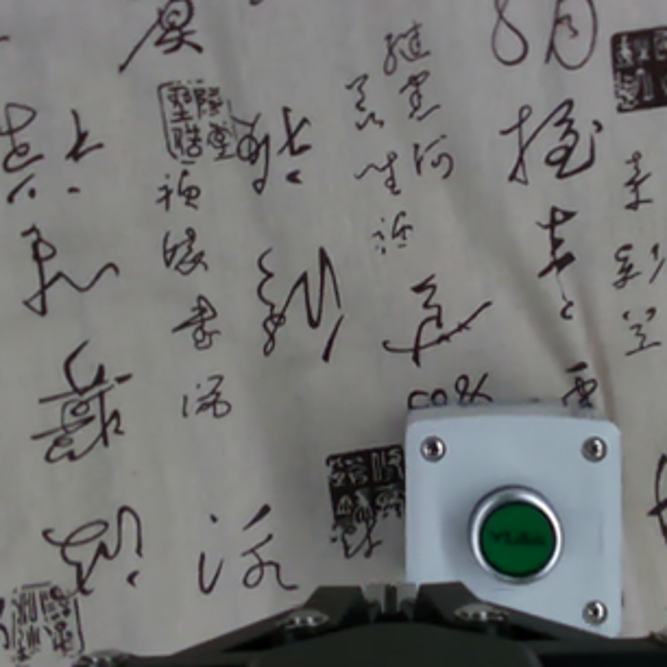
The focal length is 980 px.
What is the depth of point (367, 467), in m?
0.39
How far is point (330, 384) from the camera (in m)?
0.39
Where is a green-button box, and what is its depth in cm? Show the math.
Position in the image: (517, 543)
Endpoints: (478, 539), (556, 539)
Size in the image = 556 - 478 = 78 px
Real size ≈ 2.4 cm
Distance from the camera = focal length · real size / size in the image = 980 · 2.4 / 78 = 30.2 cm
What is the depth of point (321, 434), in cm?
39.1
